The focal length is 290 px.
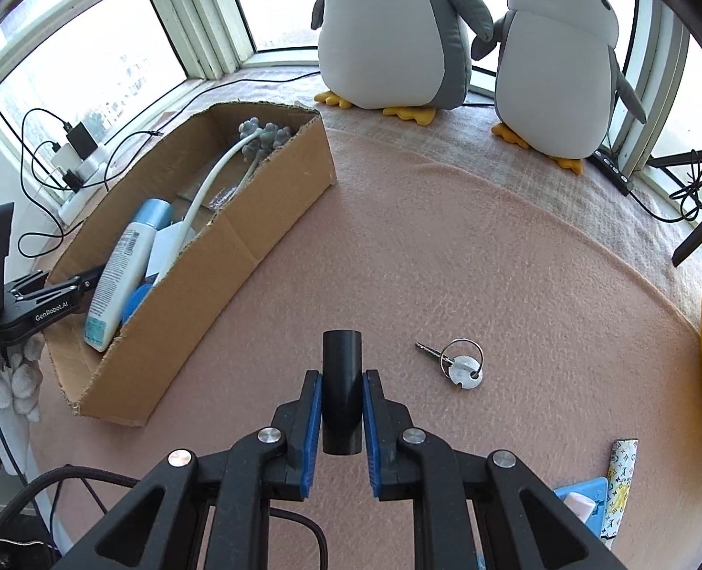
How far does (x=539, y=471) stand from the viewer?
0.117 meters

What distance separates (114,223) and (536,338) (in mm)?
366

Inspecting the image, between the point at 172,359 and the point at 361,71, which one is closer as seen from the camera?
the point at 172,359

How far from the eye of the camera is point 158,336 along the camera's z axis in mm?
142

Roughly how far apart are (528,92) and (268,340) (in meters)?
0.301

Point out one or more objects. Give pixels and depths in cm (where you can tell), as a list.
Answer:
- cardboard box (245, 239): 17.5 cm
- ring (458, 365)
- black cylinder (341, 382): 11.1 cm

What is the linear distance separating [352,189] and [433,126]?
12.9 cm

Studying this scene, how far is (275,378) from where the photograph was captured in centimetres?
16.6

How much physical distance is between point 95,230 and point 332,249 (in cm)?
23.5

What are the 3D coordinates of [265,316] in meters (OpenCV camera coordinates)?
(-0.056, 0.021, 0.186)

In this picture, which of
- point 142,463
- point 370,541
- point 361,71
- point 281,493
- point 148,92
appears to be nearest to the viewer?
point 281,493

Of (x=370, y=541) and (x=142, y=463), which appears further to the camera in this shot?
(x=142, y=463)

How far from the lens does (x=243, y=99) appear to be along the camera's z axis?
0.373 metres

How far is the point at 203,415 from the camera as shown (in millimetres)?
158

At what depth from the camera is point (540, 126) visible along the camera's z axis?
205 millimetres

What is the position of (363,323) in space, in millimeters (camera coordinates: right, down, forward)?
(8, 23, 175)

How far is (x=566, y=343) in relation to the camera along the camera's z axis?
0.490 feet

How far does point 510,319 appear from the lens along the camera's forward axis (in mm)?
163
